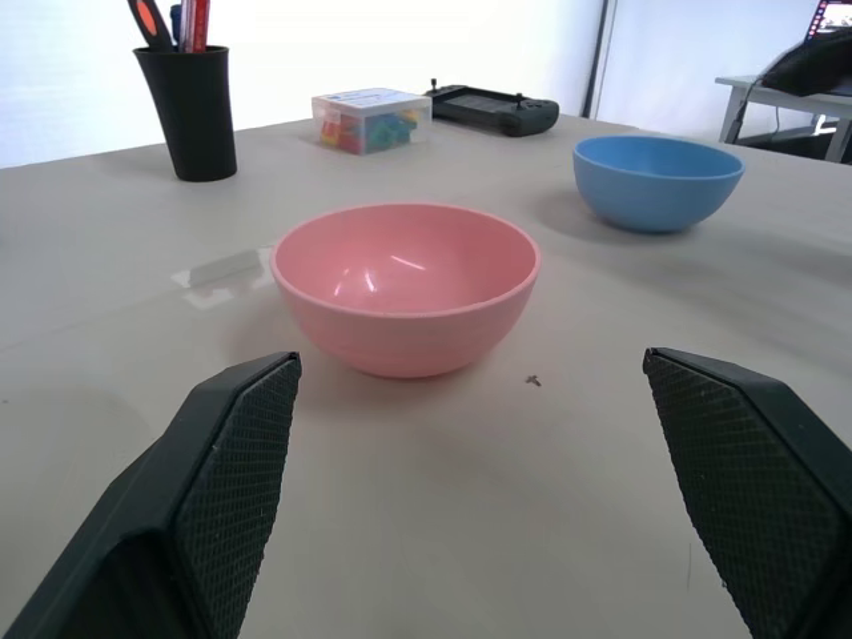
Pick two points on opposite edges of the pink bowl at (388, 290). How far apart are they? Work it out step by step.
Physical span ≈ 11.2 cm
Edges: (281, 290), (530, 290)
Apparent span = 530 - 281 = 249 px
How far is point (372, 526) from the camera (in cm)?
19.4
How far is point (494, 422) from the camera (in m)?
0.240
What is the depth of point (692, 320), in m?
0.313
